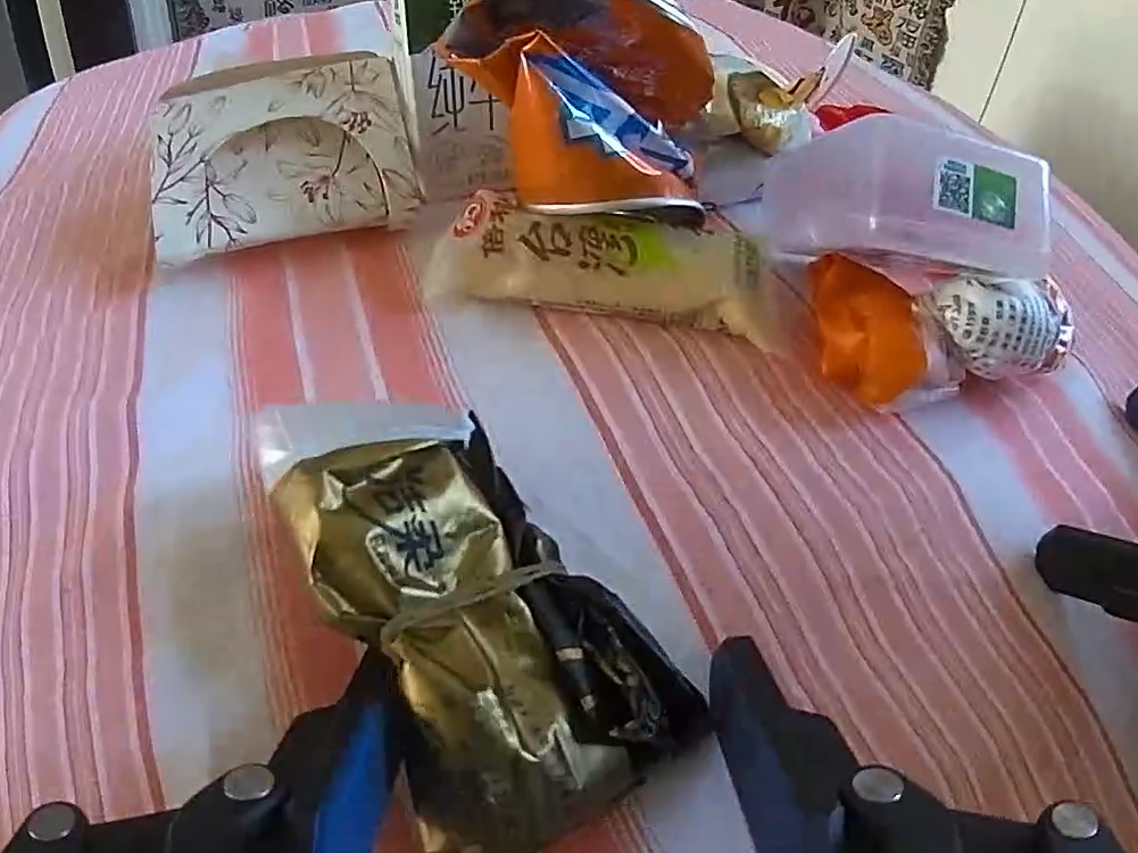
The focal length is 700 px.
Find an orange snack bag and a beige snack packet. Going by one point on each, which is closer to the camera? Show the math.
Orange snack bag: pixel (586, 96), depth ≈ 16.1 cm
Beige snack packet: pixel (596, 262), depth ≈ 18.1 cm
Compare the depths: 16.1 < 18.1
Closer to the camera: orange snack bag
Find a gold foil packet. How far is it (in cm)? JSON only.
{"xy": [447, 619], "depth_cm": 11.1}
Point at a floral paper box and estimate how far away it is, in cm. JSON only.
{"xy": [277, 158], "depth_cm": 18.7}
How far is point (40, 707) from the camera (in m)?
0.11
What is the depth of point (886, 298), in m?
0.17
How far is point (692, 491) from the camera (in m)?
0.17
